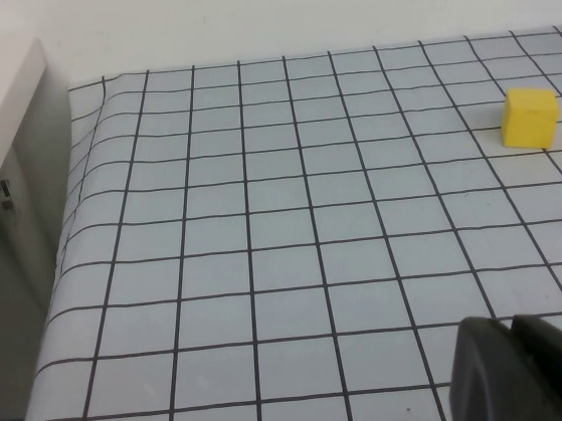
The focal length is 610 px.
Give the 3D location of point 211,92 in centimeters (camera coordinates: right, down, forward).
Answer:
(-7.1, -12.1, 62.7)

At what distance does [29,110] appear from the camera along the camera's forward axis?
27.20 inches

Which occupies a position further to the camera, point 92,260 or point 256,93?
point 256,93

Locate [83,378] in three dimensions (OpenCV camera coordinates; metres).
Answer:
(-0.118, 0.100, 0.366)

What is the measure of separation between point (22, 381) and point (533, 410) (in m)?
0.98

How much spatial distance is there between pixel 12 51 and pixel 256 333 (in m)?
0.41

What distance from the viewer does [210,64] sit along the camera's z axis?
26.56 inches

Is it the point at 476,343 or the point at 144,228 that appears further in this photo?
the point at 144,228

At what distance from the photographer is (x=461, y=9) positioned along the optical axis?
66.6 centimetres

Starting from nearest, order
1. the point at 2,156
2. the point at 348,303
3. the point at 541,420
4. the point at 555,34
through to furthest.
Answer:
1. the point at 541,420
2. the point at 348,303
3. the point at 2,156
4. the point at 555,34

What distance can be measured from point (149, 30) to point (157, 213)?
259 mm

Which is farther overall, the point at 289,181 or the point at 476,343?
the point at 289,181

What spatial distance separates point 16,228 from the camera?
0.70 meters

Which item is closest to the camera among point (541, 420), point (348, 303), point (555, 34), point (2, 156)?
point (541, 420)

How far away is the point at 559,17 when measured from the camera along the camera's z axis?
68.3 cm

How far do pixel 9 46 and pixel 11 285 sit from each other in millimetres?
330

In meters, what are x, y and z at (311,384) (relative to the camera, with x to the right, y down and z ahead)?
(0.017, 0.100, 0.354)

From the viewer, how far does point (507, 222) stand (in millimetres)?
449

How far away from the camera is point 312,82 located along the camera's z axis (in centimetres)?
63.0

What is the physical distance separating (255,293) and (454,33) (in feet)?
1.40

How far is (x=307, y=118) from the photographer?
579mm

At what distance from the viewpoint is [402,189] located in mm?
486

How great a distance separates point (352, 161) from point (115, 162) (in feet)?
0.68
